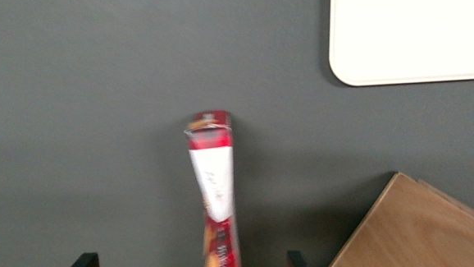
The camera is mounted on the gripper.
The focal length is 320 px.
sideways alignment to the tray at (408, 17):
right 0.228 meters
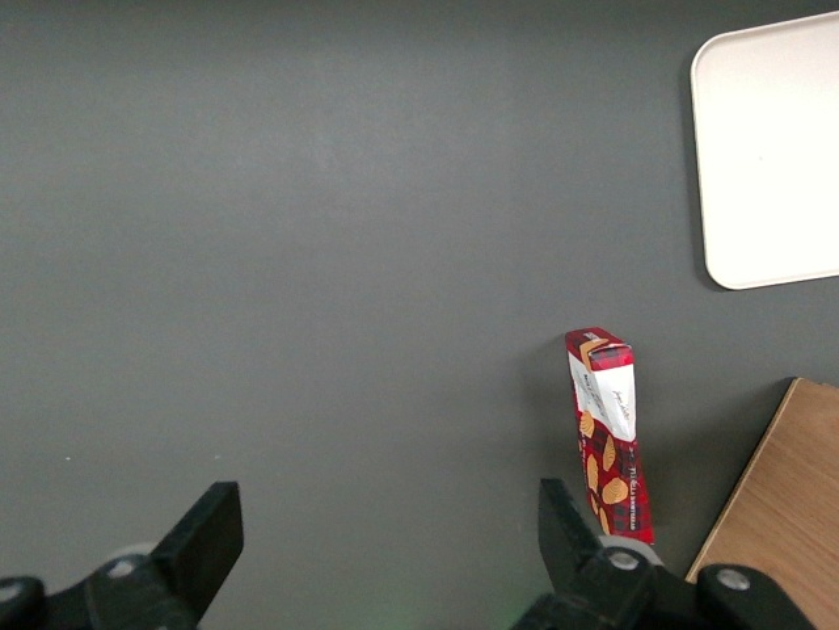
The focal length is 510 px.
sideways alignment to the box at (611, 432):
right 0.204 meters
